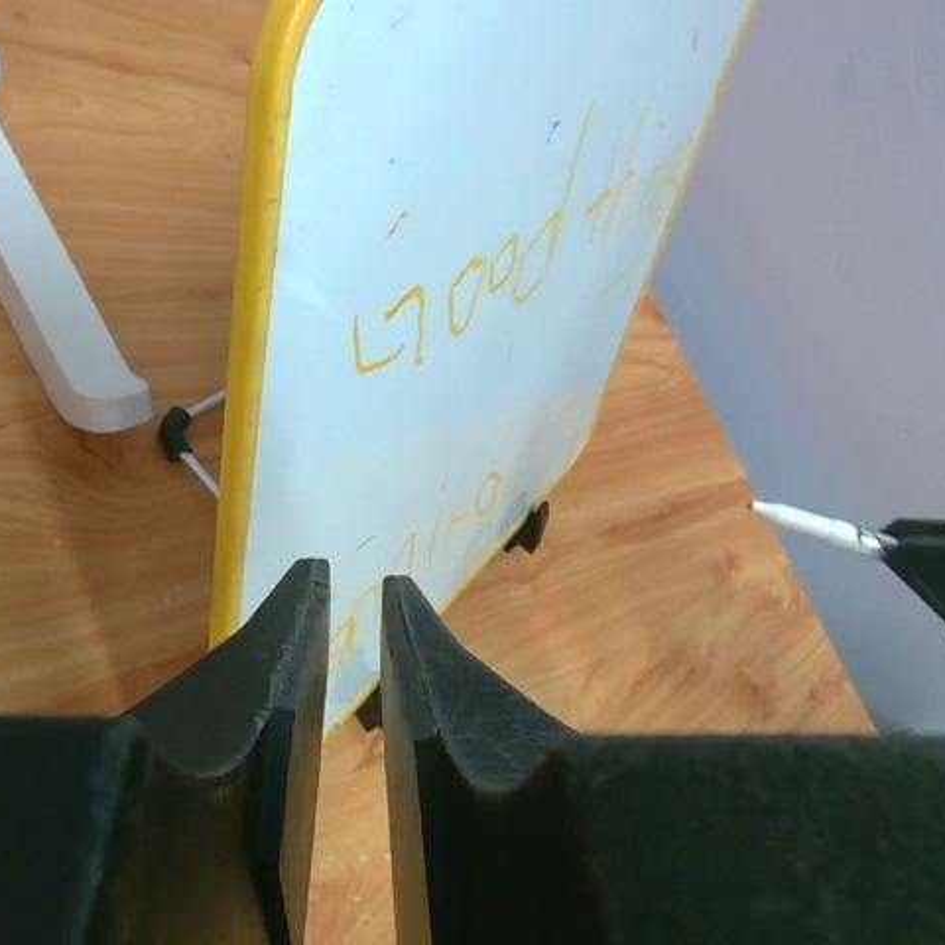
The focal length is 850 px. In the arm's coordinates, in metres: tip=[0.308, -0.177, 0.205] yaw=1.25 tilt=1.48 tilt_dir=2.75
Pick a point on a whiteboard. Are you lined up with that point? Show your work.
Whiteboard: at (477, 128)
Where the gripper would land if lowered vertically: (17, 795)
Gap right in the image ≈ 0.017 m
Gap up in the image ≈ 0.117 m
Image right, in the arm's axes = (cos(yaw), sin(yaw)) = (cos(1.25), sin(1.25)) = (0.315, 0.949)
Image up, in the arm's axes = (-sin(yaw), cos(yaw)) = (-0.949, 0.315)
Move = gap right × image right + gap up × image up = 0.017 × (0.315, 0.949) + 0.117 × (-0.949, 0.315) = (-0.106, 0.053) m
Target = tip + move = (0.308, -0.177) + (-0.106, 0.053) = (0.202, -0.124) m
Length of the move = √((-0.106)² + 0.053²) = 0.119 m
Lined up (within 0.02 m)? 0.119 ≥ 0.02, so no
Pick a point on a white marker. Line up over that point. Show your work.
White marker: at (847, 536)
Where the gripper would land if lowered vertically: (17, 795)
Gap right in the image ≈ 0.228 m
Gap up in the image ≈ 0.091 m
Image right, in the arm's axes = (cos(yaw), sin(yaw)) = (cos(1.25), sin(1.25)) = (0.315, 0.949)
Image up, in the arm's axes = (-sin(yaw), cos(yaw)) = (-0.949, 0.315)
Move = gap right × image right + gap up × image up = 0.228 × (0.315, 0.949) + 0.091 × (-0.949, 0.315) = (-0.015, 0.245) m
Target = tip + move = (0.308, -0.177) + (-0.015, 0.245) = (0.293, 0.068) m
Length of the move = √((-0.015)² + 0.245²) = 0.245 m
Lined up before the move (within 0.02 m)? 0.245 ≥ 0.02, so no
